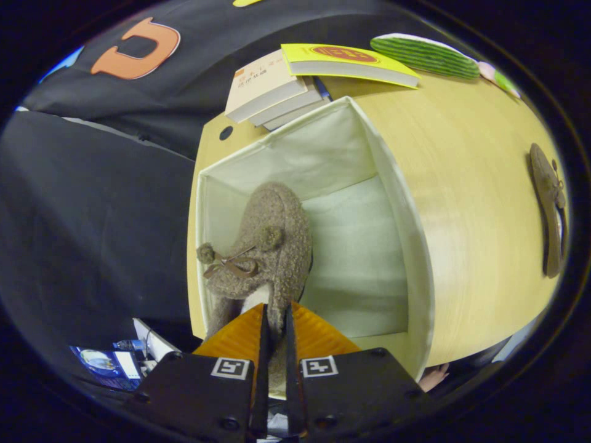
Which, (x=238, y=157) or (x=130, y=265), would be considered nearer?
(x=238, y=157)

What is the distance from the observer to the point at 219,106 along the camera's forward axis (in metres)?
0.570

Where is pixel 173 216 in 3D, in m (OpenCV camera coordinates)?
(-0.530, -0.029, 0.750)

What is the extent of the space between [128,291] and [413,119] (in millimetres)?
1106

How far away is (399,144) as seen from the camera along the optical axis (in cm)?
26.7

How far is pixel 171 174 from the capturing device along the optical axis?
0.720 meters

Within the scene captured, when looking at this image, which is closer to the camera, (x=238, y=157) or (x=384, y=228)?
(x=238, y=157)

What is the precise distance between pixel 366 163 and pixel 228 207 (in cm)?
18.6

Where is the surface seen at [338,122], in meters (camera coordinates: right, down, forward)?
(0.044, -0.107, 0.163)

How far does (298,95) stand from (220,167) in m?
0.237

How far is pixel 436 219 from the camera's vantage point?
0.215 m

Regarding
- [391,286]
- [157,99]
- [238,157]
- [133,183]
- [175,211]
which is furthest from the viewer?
[175,211]

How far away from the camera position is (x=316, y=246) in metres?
0.295

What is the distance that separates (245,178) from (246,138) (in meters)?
0.295

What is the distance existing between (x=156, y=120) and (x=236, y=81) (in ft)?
1.442

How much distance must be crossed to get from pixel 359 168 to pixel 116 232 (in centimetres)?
82.7

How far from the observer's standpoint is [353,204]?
0.279 metres

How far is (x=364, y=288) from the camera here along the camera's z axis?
0.806 feet

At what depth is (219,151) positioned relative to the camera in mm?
505

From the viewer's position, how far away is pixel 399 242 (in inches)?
9.37

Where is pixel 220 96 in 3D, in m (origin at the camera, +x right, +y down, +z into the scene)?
(-0.245, -0.511, 0.523)

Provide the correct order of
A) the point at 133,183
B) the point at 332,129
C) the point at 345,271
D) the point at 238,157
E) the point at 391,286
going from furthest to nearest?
the point at 133,183 > the point at 345,271 > the point at 391,286 > the point at 238,157 > the point at 332,129
